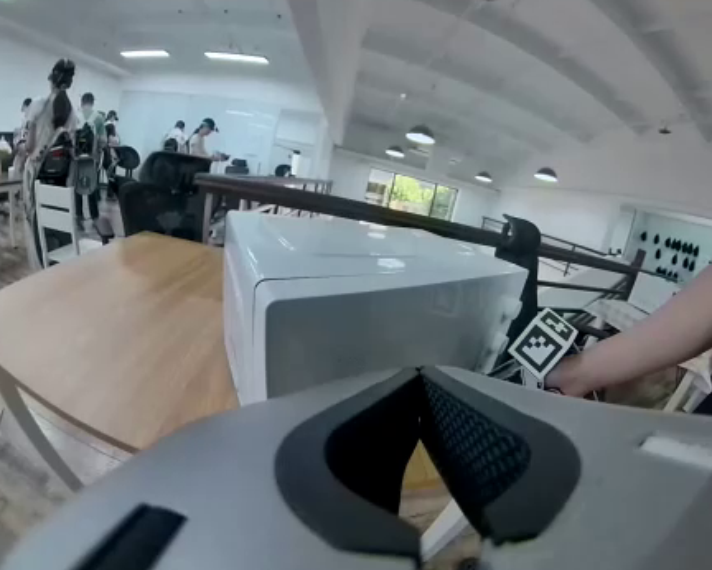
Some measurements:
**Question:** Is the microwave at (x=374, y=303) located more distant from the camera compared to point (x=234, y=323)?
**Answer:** no

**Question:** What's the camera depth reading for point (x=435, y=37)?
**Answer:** 2.24 meters

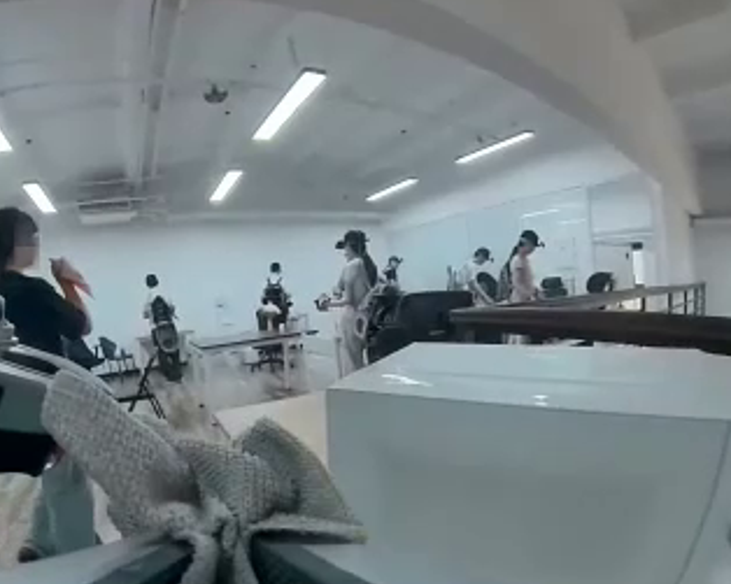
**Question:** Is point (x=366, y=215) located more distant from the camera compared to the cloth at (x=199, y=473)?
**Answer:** yes

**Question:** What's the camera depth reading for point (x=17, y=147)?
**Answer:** 2.77 meters

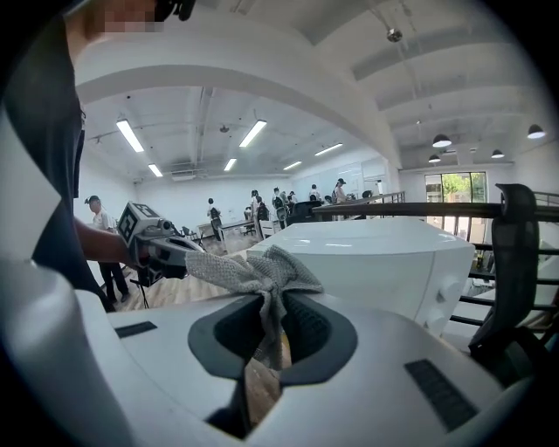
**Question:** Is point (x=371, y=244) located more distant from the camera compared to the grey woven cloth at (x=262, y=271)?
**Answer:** yes

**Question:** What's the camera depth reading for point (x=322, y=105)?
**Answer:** 1.19 meters

